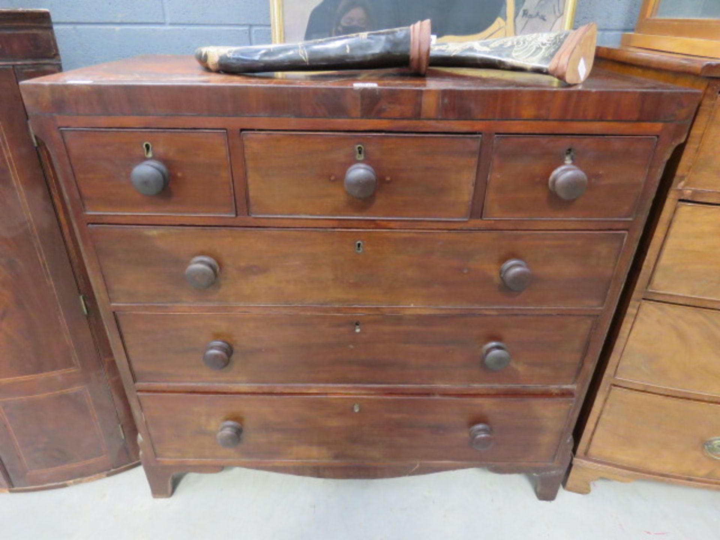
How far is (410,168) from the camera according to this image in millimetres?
842

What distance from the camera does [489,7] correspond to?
4.13ft

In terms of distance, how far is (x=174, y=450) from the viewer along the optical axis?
3.98ft

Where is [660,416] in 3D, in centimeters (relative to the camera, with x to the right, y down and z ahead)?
(76, 37, 117)

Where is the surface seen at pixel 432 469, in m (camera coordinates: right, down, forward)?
(0.19, 0.54, 1.25)

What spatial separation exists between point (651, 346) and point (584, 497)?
0.55m

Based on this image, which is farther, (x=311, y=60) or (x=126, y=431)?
(x=126, y=431)

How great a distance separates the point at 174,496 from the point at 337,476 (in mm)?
482

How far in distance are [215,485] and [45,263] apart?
78 centimetres

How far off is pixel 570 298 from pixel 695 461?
66 cm

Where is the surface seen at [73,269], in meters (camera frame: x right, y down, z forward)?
(-0.67, 0.00, 1.08)

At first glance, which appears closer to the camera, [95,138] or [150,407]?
[95,138]

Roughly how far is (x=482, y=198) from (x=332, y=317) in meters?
0.40

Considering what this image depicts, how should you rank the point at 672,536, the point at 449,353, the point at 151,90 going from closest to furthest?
the point at 151,90
the point at 449,353
the point at 672,536

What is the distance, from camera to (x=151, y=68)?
0.96 meters

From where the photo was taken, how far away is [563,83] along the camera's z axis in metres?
0.82

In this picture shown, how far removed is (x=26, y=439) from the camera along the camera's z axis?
1.23 metres

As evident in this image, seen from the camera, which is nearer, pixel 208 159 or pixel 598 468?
pixel 208 159

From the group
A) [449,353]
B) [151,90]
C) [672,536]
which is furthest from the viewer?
[672,536]

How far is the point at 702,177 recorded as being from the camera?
905 mm

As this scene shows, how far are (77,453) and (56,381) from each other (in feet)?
0.85

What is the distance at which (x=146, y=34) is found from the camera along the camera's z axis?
1322mm

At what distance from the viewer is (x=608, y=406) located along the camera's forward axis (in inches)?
46.8
